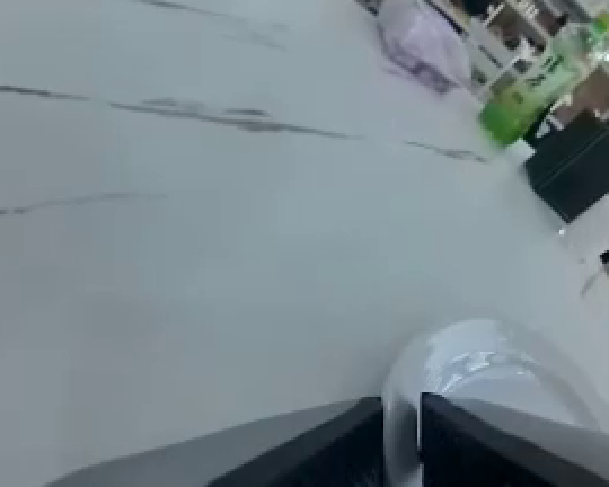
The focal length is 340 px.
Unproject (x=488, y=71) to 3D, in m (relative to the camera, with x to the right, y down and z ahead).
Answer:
(1.114, -1.110, 1.793)

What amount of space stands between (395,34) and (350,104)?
0.609 ft

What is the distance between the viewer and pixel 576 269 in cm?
28.5

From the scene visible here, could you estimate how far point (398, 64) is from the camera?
0.358m

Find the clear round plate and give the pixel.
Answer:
(504, 370)

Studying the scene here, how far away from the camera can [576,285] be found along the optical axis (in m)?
0.263

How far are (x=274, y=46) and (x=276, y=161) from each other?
0.127 meters

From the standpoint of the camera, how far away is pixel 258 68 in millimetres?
206

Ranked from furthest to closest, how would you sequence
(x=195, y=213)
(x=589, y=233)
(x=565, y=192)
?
(x=565, y=192), (x=589, y=233), (x=195, y=213)

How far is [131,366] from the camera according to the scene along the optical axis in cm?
9.2

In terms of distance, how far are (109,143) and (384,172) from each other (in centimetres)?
14.8

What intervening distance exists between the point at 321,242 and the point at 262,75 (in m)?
0.122

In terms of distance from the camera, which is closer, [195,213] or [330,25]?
[195,213]

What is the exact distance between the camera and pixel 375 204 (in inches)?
7.20

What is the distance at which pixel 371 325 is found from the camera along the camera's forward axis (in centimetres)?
13.3

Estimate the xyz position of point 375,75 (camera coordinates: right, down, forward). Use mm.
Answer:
(62, -162, 301)

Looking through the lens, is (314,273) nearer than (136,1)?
Yes

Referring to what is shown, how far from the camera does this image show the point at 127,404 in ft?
0.284
